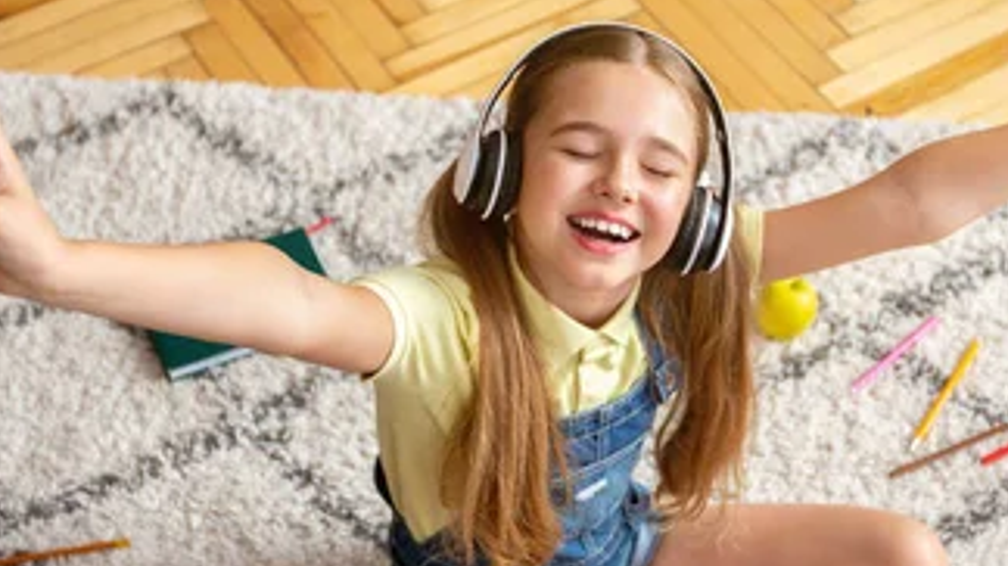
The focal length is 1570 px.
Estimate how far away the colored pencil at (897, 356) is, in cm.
167.8
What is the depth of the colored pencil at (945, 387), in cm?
165.6
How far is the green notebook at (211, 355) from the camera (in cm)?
164.2
